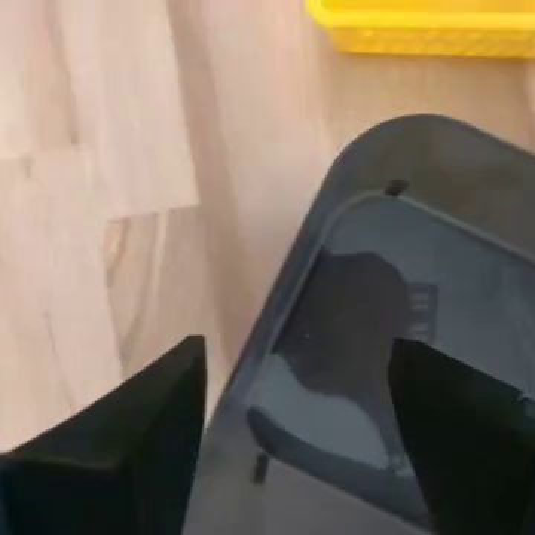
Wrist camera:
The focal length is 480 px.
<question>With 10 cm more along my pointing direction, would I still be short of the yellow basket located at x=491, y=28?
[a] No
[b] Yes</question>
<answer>a</answer>
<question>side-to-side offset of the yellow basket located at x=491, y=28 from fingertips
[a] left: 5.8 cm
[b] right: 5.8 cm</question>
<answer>b</answer>
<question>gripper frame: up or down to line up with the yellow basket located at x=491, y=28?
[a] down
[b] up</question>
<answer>b</answer>
